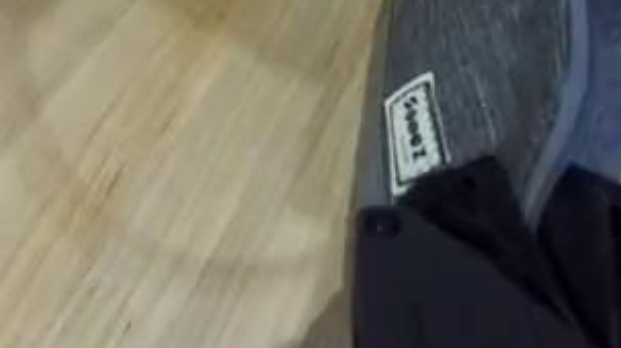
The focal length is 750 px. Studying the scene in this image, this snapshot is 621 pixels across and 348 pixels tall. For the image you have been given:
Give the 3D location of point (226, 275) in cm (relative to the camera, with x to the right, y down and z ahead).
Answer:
(-2.6, 3.2, 23.8)

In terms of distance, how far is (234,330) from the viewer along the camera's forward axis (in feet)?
0.752

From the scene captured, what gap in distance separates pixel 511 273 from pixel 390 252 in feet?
0.068

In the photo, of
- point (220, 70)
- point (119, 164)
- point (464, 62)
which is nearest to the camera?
point (464, 62)

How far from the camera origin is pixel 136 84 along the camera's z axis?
273 millimetres

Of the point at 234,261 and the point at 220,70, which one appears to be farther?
the point at 220,70

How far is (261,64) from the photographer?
28.9 cm

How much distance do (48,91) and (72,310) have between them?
84 millimetres

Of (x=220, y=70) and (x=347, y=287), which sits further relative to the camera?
(x=220, y=70)

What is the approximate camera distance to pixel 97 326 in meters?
0.224

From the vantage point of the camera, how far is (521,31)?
0.207 meters

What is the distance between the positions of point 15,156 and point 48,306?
0.055 meters

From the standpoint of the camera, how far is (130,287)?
23.1 cm

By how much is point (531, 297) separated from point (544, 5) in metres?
0.112

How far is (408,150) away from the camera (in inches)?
8.98

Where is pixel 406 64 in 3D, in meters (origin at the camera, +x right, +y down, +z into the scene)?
(0.032, -0.036, 0.244)

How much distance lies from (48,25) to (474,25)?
0.526 ft

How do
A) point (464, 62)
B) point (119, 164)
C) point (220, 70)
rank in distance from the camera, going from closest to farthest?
point (464, 62) < point (119, 164) < point (220, 70)

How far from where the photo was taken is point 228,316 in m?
0.231

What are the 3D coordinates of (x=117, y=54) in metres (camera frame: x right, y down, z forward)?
(-0.072, -0.045, 0.280)

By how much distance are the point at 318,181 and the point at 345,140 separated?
0.071 feet

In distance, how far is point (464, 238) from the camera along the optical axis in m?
0.137
